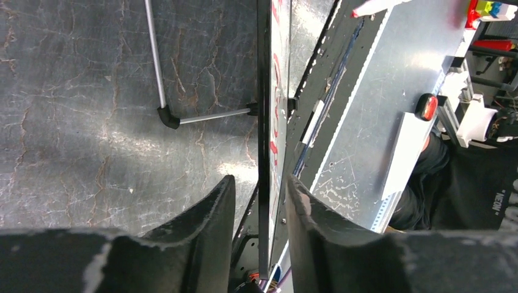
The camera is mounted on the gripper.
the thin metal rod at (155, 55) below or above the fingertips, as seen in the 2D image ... Above
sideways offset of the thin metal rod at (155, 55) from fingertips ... Left: 92mm
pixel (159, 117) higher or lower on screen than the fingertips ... Higher
